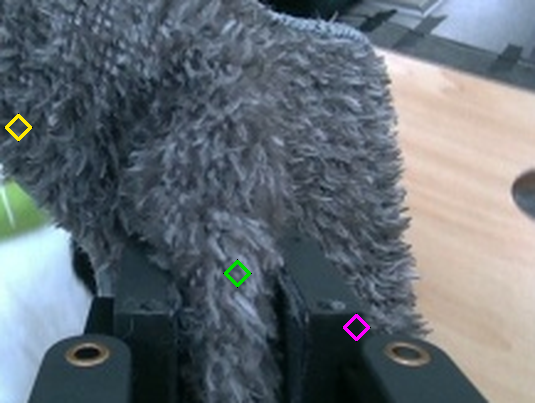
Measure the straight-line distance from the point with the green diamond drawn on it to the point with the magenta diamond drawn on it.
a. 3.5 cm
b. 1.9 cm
b.
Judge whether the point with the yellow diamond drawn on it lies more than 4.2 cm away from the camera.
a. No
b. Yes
b.
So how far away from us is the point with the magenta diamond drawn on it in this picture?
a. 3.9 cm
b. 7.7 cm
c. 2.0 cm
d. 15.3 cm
b.
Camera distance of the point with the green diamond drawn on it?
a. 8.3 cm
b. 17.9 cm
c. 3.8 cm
a.
